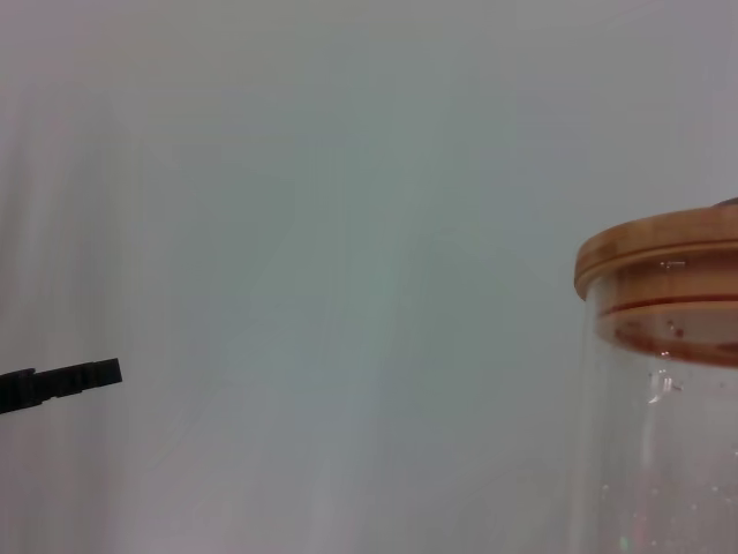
* **camera-to-point (398, 506) distance:** 16.2 inches
* **direct distance point (472, 435)–point (239, 403):** 5.6 inches
* **point-to-point distance point (398, 506)–point (261, 40):** 12.3 inches
* **distance from camera to point (239, 403):** 17.0 inches
* **camera depth of point (84, 424):** 17.2 inches
* **measured depth of point (261, 40):** 18.5 inches
* **camera-to-point (528, 225) distance:** 17.1 inches
